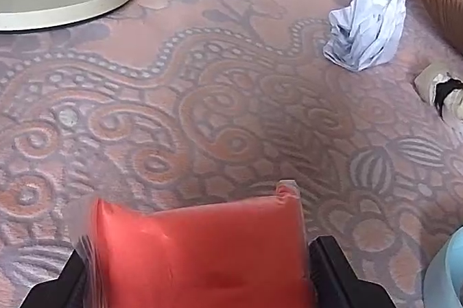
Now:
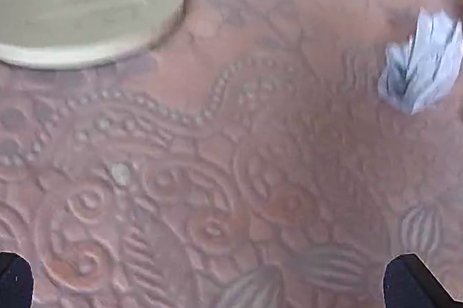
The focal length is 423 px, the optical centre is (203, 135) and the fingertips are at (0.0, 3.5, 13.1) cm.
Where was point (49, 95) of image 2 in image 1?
[6, 55]
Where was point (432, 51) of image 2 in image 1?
[373, 12]
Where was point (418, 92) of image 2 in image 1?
[362, 50]
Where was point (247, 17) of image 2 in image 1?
out of view
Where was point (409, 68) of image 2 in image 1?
[352, 28]
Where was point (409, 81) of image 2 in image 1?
[352, 40]
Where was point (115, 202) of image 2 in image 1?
[61, 142]
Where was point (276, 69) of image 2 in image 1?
[223, 35]
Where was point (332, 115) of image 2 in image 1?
[278, 73]
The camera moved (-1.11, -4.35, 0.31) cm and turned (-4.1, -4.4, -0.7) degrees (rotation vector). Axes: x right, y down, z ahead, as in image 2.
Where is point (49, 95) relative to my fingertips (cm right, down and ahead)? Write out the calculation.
Match in image 1: (6, 55)
Lens distortion: too large to triangulate
Depth ~ 23.5 cm
Right of the camera ~ -9.0 cm
Down from the camera ~ -2.4 cm
From the fingertips = (right, down, depth) - fingertips = (-9.0, -2.4, 23.5) - (0.0, 3.5, 13.1) = (-9.0, -5.9, 10.4) cm
Between the fingers? no
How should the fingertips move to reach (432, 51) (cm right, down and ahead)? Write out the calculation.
Match in image 1: (373, 12)
Lens distortion: significant, but it mostly cancels in the depth
With the camera's turn undone = (373, 12) rotated by (4.1, 4.4, 0.7) degrees = (419, -24)
Parallax in y = -24 - 51 = -75 px
Pixels from centre = -24 - 135 = -159 px
Depth = (focal length * move down - pixels from centre * move ahead) / parallax = (423 * (-4.35) - (-159) * 0.31) / (-75) = (-1840.05 - (-49.29)) / (-75) = -1790.76 / (-75) = 23.9 cm
Right of the camera ~ 14.7 cm
Down from the camera ~ -5.4 cm
From the fingertips = (right, down, depth) - fingertips = (14.7, -5.4, 23.9) - (0.0, 3.5, 13.1) = (14.7, -8.9, 10.8) cm
Between the fingers? no
